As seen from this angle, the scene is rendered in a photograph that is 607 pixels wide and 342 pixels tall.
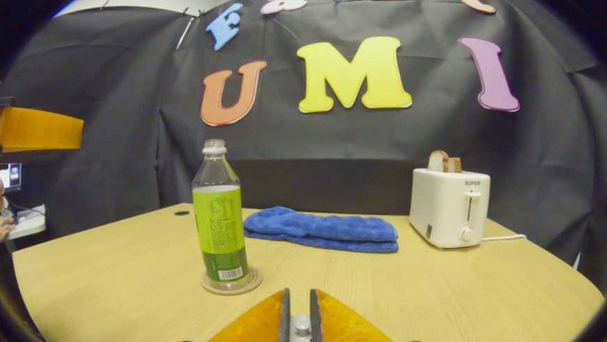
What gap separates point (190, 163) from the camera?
33.25 inches

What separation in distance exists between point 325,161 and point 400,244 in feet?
1.14

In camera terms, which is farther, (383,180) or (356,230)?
(383,180)

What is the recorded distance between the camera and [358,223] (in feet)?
1.50

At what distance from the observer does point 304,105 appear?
691mm

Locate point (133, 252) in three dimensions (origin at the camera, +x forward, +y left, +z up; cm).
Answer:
(33.2, 35.4, -17.8)

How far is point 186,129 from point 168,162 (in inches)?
7.59

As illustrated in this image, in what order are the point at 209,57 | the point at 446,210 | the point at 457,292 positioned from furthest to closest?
the point at 209,57 > the point at 446,210 > the point at 457,292

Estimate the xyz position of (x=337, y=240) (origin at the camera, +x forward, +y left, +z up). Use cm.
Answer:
(41.9, -6.8, -15.4)

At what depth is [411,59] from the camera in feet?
1.82

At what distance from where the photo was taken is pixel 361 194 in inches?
24.62

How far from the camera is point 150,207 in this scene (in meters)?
0.85

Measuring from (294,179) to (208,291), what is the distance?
0.49 meters

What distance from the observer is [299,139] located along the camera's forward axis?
686mm

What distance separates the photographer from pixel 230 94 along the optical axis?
805mm

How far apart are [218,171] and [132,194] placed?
87.9cm

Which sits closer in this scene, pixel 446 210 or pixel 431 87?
pixel 446 210

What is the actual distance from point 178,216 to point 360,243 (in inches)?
23.38

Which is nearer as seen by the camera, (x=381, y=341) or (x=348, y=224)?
(x=381, y=341)

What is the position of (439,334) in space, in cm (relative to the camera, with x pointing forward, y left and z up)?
(13.1, -13.8, -17.6)

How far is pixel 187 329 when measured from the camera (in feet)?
0.49

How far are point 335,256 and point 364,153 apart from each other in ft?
1.18

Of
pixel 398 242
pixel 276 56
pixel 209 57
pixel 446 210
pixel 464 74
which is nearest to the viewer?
pixel 446 210
